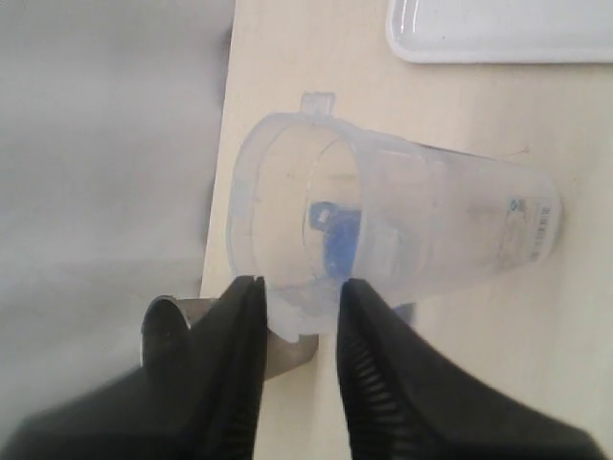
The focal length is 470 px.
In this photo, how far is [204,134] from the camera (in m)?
0.519

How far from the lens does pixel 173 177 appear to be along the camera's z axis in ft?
1.656

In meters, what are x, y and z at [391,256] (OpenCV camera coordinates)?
(0.030, 0.016, 0.163)

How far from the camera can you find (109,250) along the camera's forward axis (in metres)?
0.474

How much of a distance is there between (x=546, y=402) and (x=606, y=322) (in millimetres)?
57

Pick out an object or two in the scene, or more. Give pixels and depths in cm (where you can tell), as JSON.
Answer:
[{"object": "blue lid", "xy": [335, 241]}, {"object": "clear container", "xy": [431, 212]}, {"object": "grey metal cup", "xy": [168, 327], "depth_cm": 38.2}]

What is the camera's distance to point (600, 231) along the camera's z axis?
241 mm

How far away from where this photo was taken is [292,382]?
16.79 inches

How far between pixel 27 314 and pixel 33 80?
0.690ft

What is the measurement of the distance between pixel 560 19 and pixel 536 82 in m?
0.033

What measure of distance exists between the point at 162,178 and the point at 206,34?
15.8 centimetres

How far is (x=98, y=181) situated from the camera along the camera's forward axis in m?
0.454

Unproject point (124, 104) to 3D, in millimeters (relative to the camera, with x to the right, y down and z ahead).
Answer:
(-173, -100, 456)

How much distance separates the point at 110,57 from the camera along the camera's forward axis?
0.439 meters

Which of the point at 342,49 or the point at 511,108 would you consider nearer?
the point at 511,108

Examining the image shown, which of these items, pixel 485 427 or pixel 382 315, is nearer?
pixel 485 427

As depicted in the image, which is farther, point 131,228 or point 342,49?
point 131,228

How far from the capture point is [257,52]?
47.1cm
